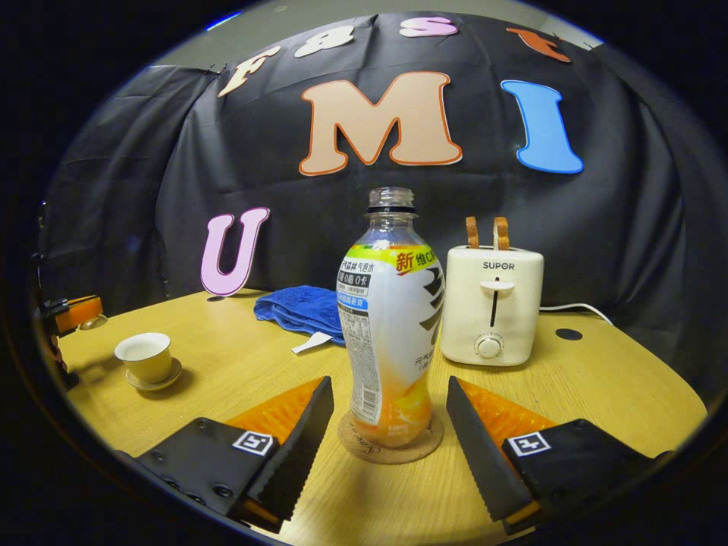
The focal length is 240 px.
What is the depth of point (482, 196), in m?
0.395
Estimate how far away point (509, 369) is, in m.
0.251
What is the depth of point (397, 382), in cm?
11.9
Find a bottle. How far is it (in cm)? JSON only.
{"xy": [390, 274], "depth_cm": 10.1}
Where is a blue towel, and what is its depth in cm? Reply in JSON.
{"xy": [299, 305], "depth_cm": 40.7}
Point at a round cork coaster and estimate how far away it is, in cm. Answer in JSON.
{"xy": [369, 452], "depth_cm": 13.8}
